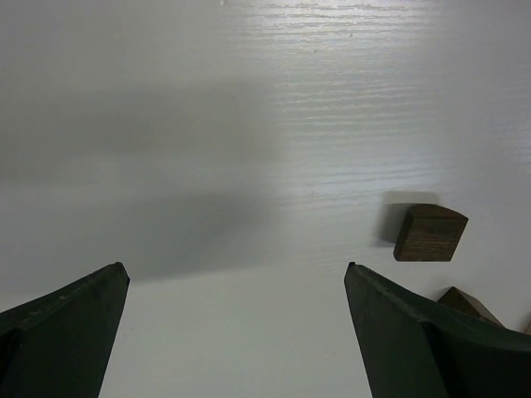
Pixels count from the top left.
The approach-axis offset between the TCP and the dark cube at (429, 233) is 4.5 centimetres.
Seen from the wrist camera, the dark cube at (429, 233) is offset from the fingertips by 10.6 centimetres to the right.
